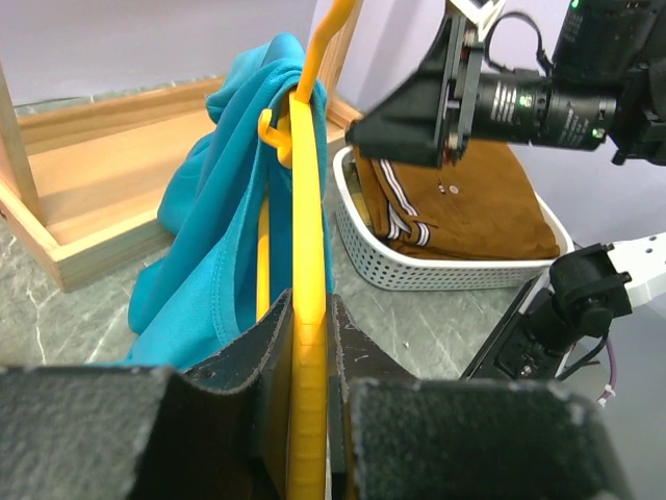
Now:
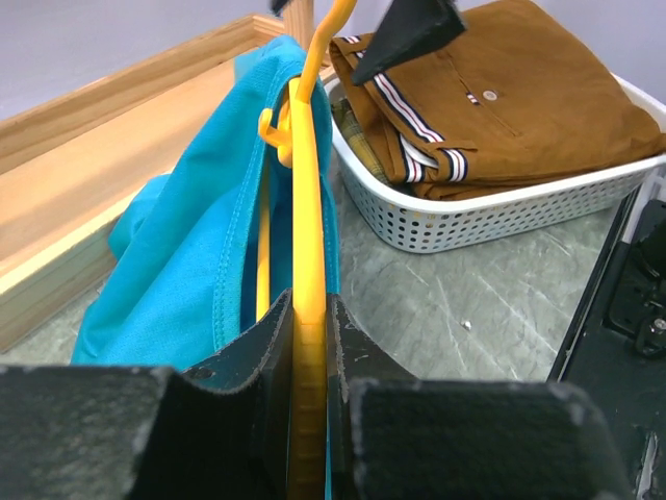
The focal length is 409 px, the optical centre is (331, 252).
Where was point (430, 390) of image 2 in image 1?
on the gripper
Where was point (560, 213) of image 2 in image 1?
[482, 282]
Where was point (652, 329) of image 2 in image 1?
[522, 372]
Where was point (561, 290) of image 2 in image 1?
[472, 335]
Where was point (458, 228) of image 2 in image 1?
[414, 277]
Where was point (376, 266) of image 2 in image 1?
[350, 290]
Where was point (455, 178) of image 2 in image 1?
[420, 243]
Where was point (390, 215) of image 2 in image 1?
[371, 257]
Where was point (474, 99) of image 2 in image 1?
[442, 189]
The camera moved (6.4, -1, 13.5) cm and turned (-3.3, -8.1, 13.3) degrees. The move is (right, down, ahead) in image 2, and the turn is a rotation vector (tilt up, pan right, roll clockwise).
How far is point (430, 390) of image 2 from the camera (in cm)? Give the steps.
In image 1: it moves with the camera, so can't triangulate
Depth ≈ 3.3 cm
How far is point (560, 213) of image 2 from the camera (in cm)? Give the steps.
In image 1: (482, 282)
Lens distortion: small
Corrected for the turn = (482, 282) rotated by (3.3, 8.1, -13.3) degrees = (552, 215)
Disparity in x = 552 - 560 = -8 px, too small to triangulate
Depth ≈ 39.6 cm
